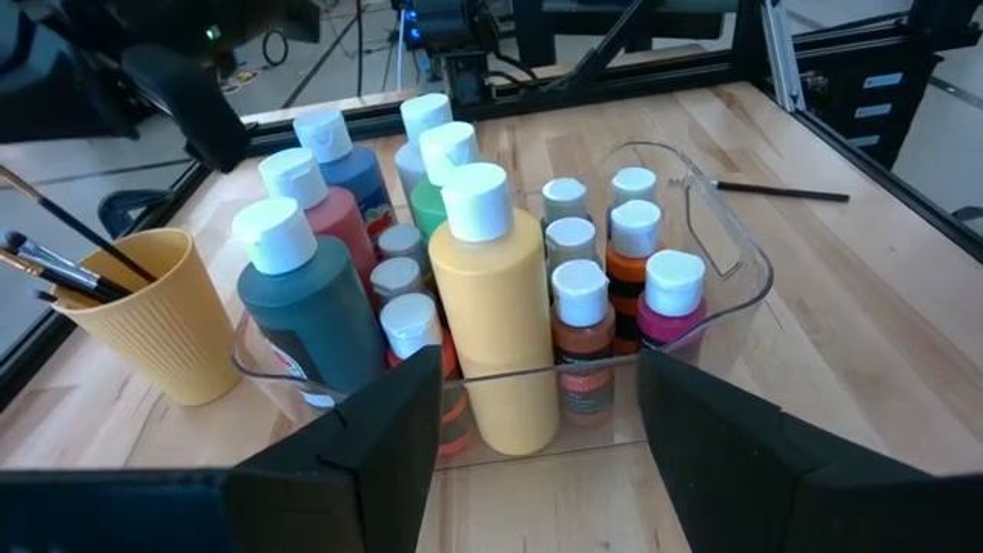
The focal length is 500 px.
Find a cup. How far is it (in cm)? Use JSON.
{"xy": [165, 327], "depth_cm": 30.3}
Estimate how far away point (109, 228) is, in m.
0.559
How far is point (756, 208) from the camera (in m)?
0.434
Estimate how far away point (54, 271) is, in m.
0.283
